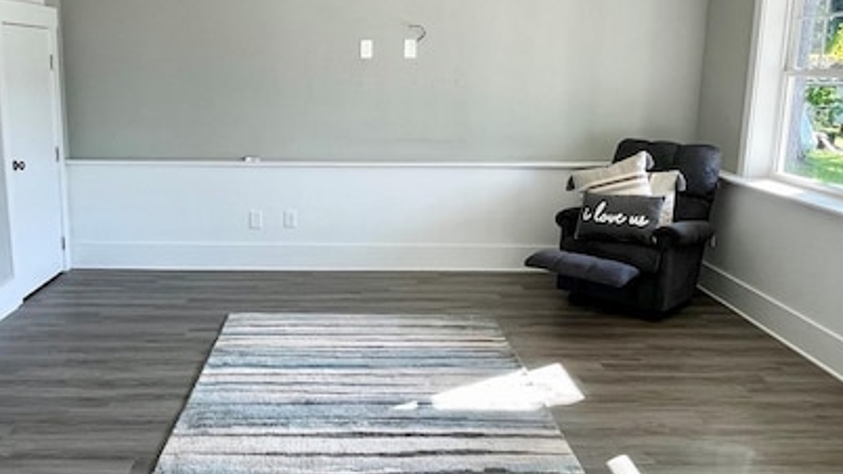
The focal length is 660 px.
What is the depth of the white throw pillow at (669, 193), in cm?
425.4
